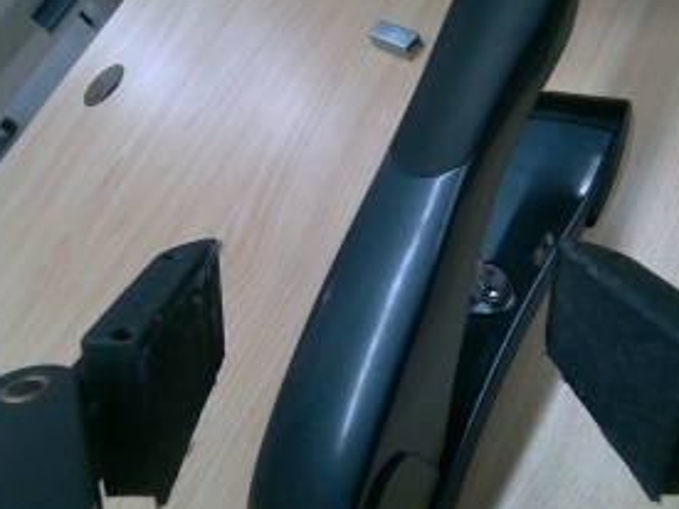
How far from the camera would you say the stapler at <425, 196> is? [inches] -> It's 5.8 inches away.
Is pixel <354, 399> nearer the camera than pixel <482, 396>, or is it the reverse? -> Pretty sure it's pixel <354, 399>.
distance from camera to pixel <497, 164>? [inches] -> It's 6.1 inches away.
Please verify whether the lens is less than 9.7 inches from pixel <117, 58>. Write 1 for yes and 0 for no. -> 0
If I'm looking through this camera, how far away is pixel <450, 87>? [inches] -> Roughly 6.1 inches.
